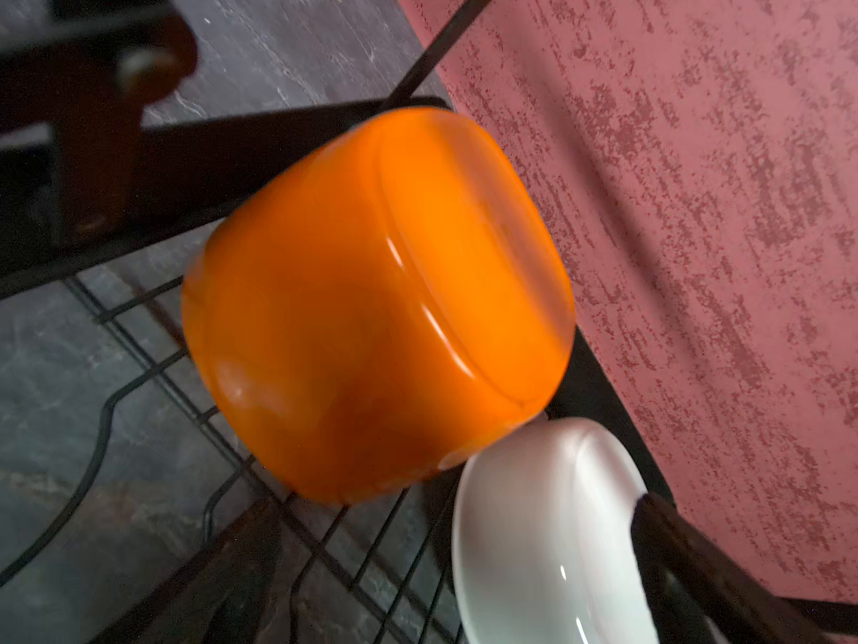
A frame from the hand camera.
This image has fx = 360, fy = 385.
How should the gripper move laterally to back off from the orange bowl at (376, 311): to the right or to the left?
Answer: right
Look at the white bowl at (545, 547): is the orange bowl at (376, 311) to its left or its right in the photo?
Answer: left
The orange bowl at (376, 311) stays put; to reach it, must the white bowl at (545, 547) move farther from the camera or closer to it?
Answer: closer
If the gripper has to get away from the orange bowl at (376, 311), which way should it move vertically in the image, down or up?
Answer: down
